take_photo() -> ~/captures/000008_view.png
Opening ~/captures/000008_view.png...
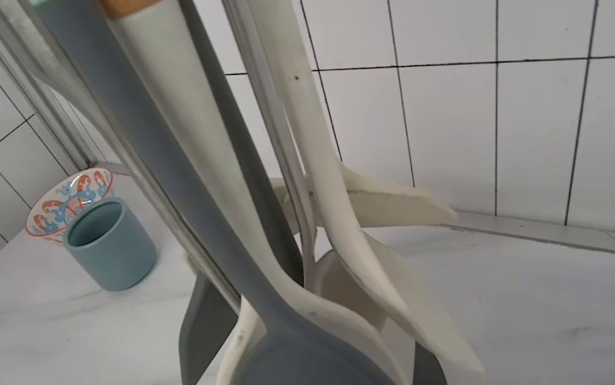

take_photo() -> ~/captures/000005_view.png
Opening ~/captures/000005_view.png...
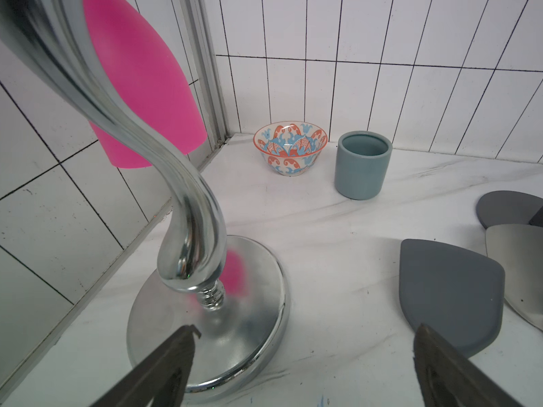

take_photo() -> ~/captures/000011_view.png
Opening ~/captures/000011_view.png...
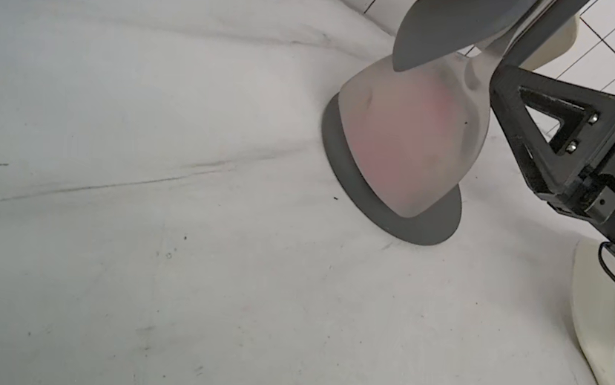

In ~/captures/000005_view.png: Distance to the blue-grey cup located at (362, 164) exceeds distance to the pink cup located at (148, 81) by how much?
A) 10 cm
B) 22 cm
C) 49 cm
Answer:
A
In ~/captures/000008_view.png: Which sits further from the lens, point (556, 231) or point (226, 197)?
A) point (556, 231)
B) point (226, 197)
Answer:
A
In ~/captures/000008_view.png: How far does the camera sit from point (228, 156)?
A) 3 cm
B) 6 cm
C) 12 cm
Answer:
C
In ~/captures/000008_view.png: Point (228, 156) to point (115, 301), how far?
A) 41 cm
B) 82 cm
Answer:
A
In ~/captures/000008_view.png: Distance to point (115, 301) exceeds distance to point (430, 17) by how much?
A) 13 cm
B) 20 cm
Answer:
A
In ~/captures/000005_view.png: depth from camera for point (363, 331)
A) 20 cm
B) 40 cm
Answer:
A
